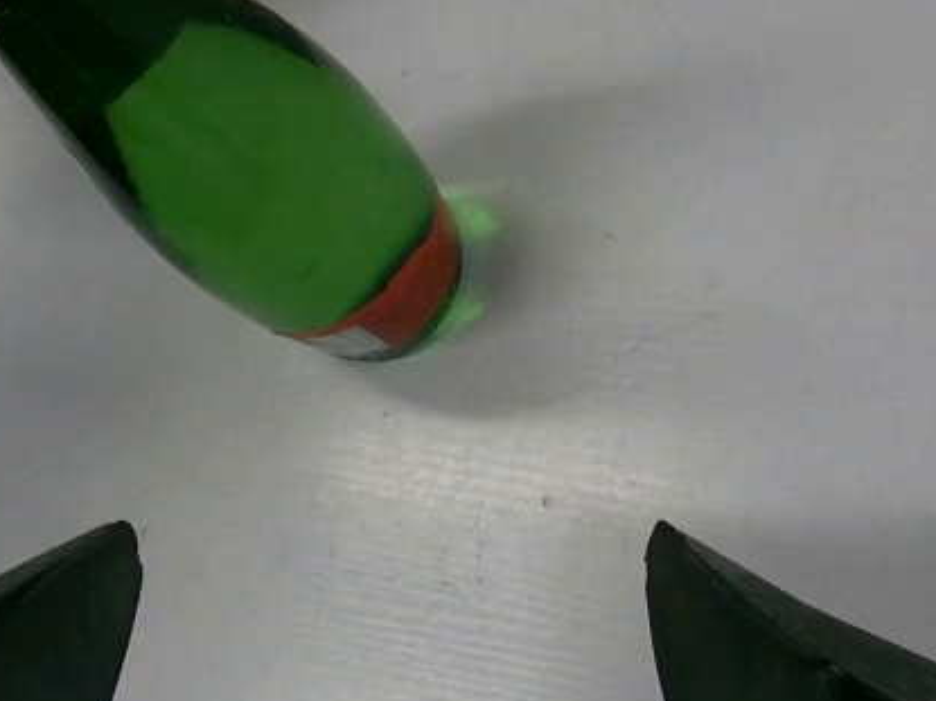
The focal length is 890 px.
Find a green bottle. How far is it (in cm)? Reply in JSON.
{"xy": [224, 131], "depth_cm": 18.2}
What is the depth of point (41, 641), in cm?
11.3
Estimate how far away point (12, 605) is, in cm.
10.5
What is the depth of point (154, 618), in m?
0.296
